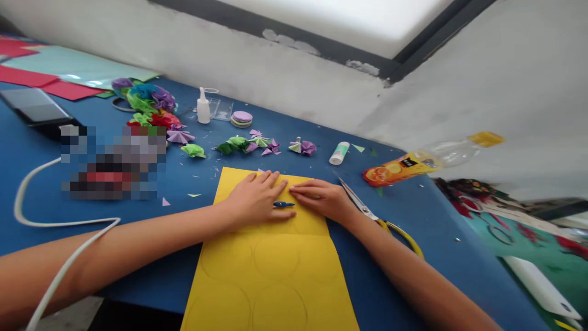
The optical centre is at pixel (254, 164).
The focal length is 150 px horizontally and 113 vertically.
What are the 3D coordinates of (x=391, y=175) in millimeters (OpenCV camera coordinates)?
(306, 33, 324)

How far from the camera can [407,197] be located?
387 mm

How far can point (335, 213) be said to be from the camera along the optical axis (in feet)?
0.797

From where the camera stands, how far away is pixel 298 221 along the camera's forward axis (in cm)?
25.9

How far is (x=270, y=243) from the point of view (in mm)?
224

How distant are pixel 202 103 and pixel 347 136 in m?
0.478

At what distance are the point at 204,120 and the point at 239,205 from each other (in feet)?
0.968

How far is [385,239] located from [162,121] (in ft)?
1.595

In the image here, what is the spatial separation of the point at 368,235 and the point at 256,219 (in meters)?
0.179

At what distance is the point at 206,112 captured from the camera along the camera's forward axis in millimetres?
354

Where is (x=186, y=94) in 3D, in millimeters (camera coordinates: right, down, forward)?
(-207, -282, 444)

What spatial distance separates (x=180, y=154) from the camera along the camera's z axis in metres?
0.301

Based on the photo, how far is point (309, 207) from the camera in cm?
27.1

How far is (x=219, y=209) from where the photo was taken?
19.9cm

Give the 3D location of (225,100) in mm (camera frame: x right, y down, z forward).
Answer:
(-92, -268, 461)

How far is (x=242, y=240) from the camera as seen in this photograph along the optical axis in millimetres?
219

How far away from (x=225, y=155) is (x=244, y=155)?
46mm

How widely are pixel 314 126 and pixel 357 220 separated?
0.397 meters
